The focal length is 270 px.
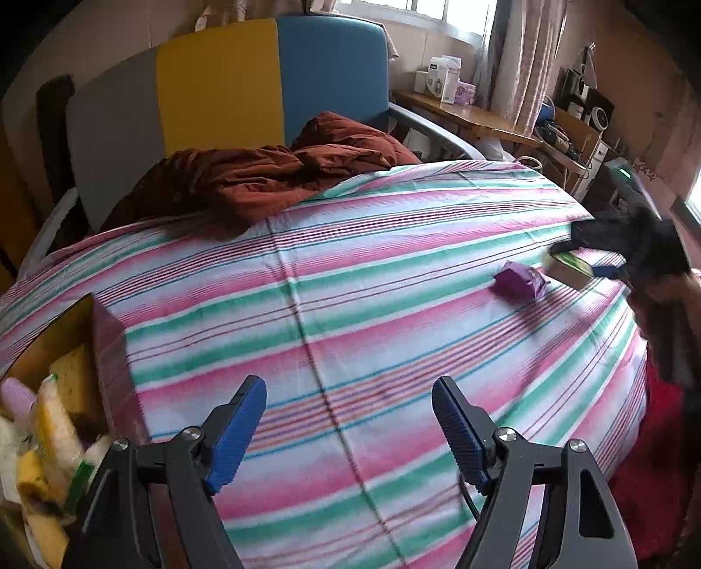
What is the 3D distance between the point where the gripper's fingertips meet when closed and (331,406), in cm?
5.9

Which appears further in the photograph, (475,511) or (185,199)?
(185,199)

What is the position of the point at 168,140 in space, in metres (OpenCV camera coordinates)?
(-0.531, -0.493, 0.547)

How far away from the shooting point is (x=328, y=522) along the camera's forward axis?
0.421ft

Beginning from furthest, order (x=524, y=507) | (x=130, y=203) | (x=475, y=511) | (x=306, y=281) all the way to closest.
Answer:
(x=130, y=203), (x=306, y=281), (x=475, y=511), (x=524, y=507)

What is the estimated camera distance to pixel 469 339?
22.0 cm

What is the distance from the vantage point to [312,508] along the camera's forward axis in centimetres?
13.3

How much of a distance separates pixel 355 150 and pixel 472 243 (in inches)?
7.94

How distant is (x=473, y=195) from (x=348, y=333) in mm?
329

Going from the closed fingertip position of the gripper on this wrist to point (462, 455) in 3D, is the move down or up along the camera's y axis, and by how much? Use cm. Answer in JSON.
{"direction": "down", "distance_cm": 1.7}

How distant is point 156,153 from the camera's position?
1.819 feet

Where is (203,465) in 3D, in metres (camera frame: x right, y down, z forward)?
(-0.044, 0.048, 0.063)

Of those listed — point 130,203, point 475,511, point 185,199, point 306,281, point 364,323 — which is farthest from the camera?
point 130,203

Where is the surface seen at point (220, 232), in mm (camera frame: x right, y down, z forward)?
(-146, -85, 274)

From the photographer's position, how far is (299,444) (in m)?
0.16

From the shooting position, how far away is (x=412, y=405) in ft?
0.60

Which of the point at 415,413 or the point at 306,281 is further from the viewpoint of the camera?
the point at 306,281

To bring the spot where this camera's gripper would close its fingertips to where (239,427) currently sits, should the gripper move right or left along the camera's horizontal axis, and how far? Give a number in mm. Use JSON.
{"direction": "left", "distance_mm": 40}

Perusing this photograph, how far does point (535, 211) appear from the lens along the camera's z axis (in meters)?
0.39

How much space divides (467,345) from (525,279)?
105mm

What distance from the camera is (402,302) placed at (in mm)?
238

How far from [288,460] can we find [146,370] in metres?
0.14

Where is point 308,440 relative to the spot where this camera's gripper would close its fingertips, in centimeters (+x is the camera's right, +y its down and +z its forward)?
(-2.6, 5.4, 3.1)

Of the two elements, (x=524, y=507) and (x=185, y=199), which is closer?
(x=524, y=507)

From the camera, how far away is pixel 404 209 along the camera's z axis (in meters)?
0.33

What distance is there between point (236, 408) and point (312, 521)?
0.346ft

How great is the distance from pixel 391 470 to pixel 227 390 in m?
0.13
